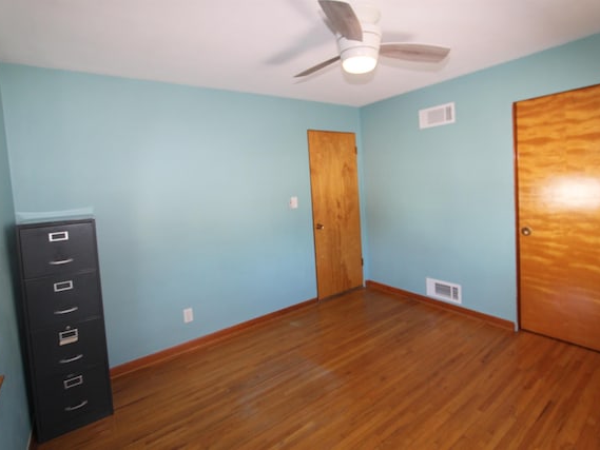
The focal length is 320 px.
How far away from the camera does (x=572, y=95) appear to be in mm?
2433

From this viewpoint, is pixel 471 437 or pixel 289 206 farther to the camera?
pixel 289 206

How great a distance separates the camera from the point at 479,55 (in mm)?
2559

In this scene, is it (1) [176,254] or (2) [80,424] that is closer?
(2) [80,424]

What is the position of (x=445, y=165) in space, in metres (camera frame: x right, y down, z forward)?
(1.52, -0.62, 3.33)

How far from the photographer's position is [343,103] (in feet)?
12.9

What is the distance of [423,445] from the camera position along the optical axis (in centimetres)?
175

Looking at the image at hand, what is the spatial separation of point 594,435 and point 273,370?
200 cm

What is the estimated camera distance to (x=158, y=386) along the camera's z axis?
2.46 meters

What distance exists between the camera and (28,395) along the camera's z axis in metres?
2.06

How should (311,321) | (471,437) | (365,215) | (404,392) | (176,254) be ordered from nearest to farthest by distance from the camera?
(471,437) → (404,392) → (176,254) → (311,321) → (365,215)

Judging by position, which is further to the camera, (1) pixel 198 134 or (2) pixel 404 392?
(1) pixel 198 134

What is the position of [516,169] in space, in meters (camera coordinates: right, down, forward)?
(1.91, -0.49, 2.81)

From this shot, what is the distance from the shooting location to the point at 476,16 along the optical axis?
193 cm

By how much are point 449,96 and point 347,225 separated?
182cm

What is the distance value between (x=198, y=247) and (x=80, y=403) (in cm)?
138

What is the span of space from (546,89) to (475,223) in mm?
1266

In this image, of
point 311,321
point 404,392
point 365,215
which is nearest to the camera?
point 404,392

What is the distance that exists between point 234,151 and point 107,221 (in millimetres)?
1273

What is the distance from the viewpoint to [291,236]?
3.64 metres

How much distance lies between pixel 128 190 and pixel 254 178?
1168mm

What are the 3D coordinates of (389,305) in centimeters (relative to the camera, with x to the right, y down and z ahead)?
(104, 93, 371)

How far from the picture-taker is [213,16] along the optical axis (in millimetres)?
1799
